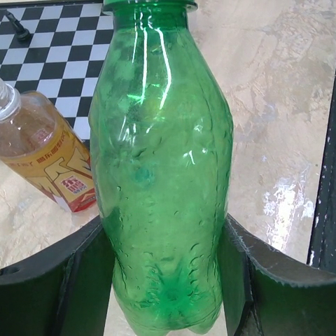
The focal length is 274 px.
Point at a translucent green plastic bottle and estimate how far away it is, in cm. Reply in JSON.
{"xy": [163, 161], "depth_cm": 8.8}
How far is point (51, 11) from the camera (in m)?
0.481
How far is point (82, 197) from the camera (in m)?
0.307
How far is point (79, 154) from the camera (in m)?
0.261
